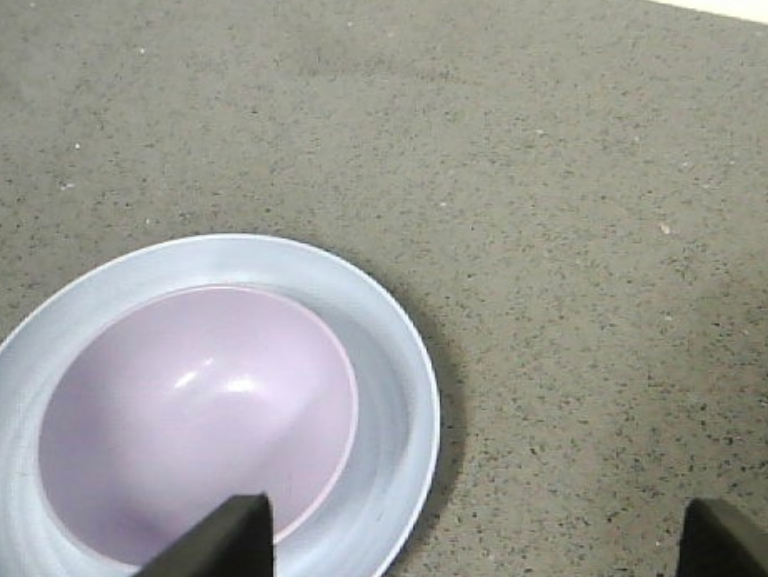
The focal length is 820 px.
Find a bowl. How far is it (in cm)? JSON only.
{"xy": [212, 394], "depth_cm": 40.8}
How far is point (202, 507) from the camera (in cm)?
37.7
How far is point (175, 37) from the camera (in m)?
0.570
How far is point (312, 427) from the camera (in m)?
0.391
